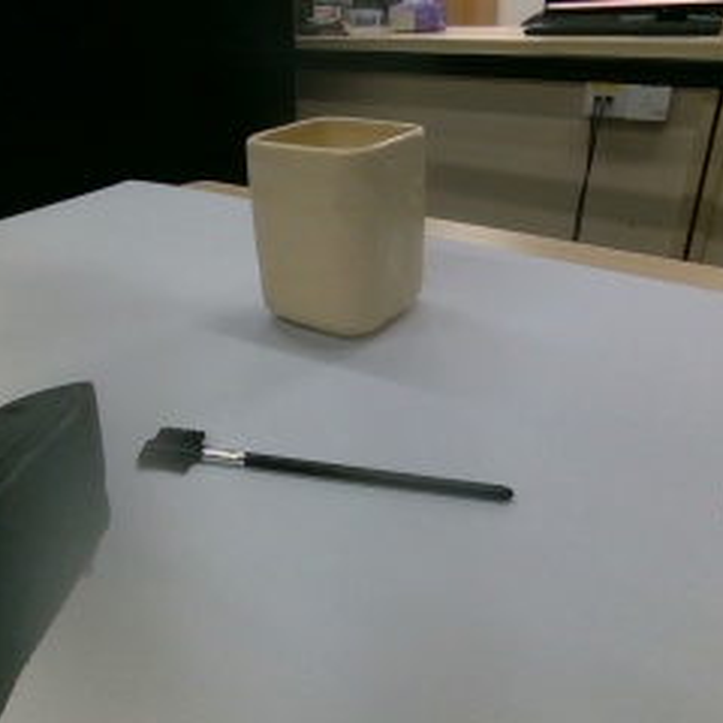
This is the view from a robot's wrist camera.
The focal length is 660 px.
Filling the blank in 'the brush @ 176,447 is to the ___ of the cup @ 332,167', which word makes it false, right or left?
a) right
b) left
-> a)
To push the brush @ 176,447 aside, should the gripper travel along the right or left part of the frame?
a) right
b) left
-> b)
